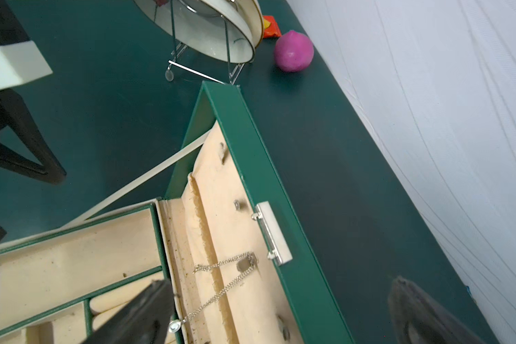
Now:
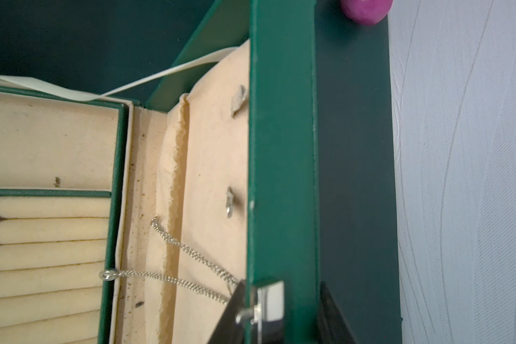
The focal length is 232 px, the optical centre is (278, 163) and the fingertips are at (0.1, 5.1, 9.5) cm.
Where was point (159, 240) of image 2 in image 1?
[205, 275]
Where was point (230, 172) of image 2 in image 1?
[233, 195]
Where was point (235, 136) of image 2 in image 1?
[228, 173]
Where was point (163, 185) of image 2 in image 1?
[195, 239]
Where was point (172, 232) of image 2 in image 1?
[212, 263]
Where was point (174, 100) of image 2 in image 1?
[184, 183]
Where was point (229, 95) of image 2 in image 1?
[216, 153]
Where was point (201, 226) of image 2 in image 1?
[227, 244]
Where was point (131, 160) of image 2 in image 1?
[167, 238]
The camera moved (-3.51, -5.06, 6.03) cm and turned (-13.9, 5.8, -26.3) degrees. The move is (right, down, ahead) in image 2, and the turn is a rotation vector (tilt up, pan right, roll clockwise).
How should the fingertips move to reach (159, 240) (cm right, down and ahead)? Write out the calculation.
Match in image 1: (205, 275)
Lens distortion: small
With the camera's turn undone = (205, 275) rotated by (13.9, -5.8, 26.3) degrees = (155, 170)
Shift in y = 170 - 240 = -70 px
Pixels from centre = 170 - 163 = 7 px
Depth = (focal length * move down - pixels from centre * move ahead) / shift = (232 * (-5.06) - 7 * 6.03) / (-70) = (-1173.92 - 42.21) / (-70) = -1216.13 / (-70) = 17.4 cm
Right of the camera ≈ -9.0 cm
Down from the camera ≈ 5.4 cm
Offset = (right, down, depth) - fingertips = (-9.0, 5.4, 17.4) - (0.1, 5.1, 9.5) = (-9.1, 0.3, 7.9) cm
Between the fingers? no
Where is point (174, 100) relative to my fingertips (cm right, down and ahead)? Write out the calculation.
Match in image 1: (184, 183)
Lens distortion: small, but non-square pixels can throw off triangulation
Estimated depth ≈ 18.1 cm
Right of the camera ≈ -8.1 cm
Down from the camera ≈ -4.6 cm
Offset = (right, down, depth) - fingertips = (-8.1, -4.6, 18.1) - (0.1, 5.1, 9.5) = (-8.2, -9.7, 8.6) cm
Between the fingers? no
